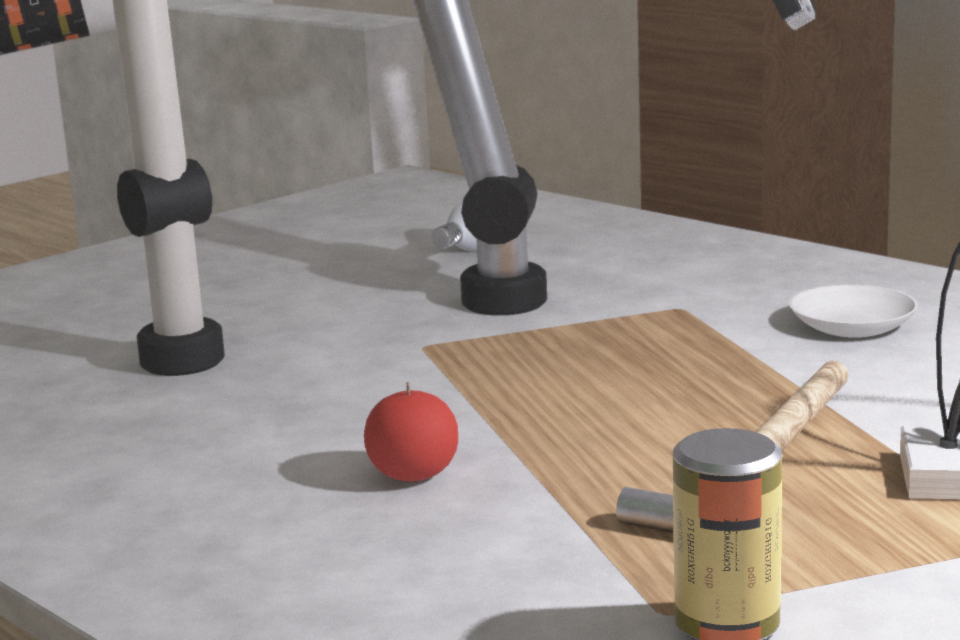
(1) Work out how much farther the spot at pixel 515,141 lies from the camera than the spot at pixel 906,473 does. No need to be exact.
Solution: 4.4 m
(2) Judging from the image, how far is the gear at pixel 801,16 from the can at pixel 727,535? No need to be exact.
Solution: 0.7 m
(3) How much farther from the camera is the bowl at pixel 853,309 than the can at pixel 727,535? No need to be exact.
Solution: 0.6 m
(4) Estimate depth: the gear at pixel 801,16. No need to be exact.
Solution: 1.6 m
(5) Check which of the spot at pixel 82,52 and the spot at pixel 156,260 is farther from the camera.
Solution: the spot at pixel 82,52
